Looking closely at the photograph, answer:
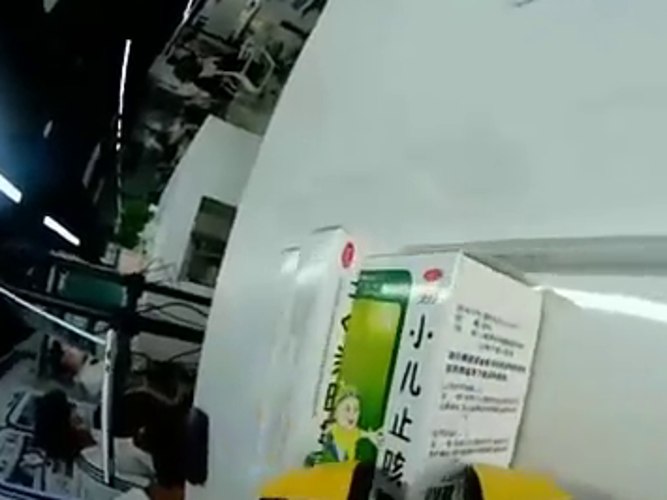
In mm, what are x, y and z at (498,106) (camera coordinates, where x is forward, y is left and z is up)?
(142, -63, 59)

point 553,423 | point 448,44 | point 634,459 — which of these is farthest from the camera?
point 448,44

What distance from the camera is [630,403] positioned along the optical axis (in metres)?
0.071

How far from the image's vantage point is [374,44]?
0.890 ft

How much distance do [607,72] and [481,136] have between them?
56 millimetres

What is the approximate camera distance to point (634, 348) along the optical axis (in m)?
0.075

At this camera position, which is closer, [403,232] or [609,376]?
[609,376]

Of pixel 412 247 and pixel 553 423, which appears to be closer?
pixel 553 423

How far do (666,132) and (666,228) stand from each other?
0.031m

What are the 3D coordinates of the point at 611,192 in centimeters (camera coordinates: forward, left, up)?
(9.2, -7.7, 1.8)

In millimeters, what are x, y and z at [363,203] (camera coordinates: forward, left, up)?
(204, -15, 24)

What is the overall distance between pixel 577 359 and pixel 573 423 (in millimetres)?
18

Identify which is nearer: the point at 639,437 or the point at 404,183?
the point at 639,437

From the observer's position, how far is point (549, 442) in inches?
3.41

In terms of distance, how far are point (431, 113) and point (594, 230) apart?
10.7cm

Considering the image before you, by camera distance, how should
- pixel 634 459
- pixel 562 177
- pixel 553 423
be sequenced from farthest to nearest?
1. pixel 562 177
2. pixel 553 423
3. pixel 634 459

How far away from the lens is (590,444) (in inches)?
2.99

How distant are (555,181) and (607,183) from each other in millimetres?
19

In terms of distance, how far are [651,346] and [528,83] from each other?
0.353ft

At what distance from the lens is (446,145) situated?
0.162m

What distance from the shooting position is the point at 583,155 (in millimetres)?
104

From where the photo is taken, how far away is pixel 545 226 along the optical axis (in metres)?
0.109

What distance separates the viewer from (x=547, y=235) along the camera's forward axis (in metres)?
0.108
